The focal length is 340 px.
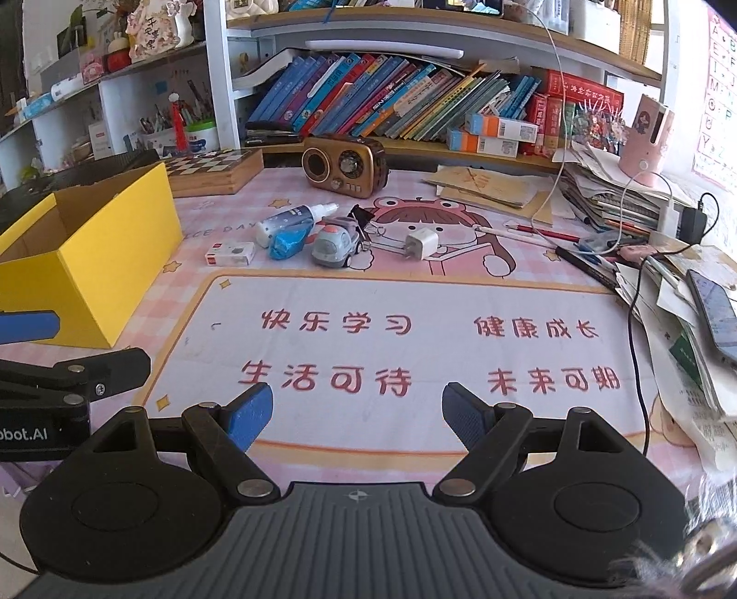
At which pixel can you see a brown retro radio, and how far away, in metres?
[344, 166], 0.478 metres

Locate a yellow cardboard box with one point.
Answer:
[88, 258]

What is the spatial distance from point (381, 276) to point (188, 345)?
20.4 centimetres

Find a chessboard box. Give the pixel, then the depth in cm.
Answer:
(214, 169), 53.4 cm

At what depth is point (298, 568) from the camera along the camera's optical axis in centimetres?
3.8

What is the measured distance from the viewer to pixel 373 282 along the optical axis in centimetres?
35.2

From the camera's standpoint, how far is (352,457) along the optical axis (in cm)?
21.2

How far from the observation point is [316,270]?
36.8 cm

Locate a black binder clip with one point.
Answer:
(362, 215)

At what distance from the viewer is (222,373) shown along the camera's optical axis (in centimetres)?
26.4

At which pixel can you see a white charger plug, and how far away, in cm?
(422, 244), 36.5 cm

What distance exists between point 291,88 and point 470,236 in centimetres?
50.7

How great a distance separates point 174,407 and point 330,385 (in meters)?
0.126

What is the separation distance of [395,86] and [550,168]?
36.0 cm

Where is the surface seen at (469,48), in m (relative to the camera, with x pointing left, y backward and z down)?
(-0.253, -0.570, -0.569)

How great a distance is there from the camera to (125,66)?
0.551m

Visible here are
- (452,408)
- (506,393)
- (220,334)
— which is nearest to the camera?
(452,408)

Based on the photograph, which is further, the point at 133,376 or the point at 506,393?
the point at 506,393

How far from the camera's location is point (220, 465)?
62mm

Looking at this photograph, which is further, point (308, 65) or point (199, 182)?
point (308, 65)

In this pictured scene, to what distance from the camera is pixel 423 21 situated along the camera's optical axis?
1.609ft

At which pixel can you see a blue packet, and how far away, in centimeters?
(288, 242), 36.8 centimeters

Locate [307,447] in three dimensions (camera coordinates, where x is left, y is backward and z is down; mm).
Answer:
(31, -217, 95)
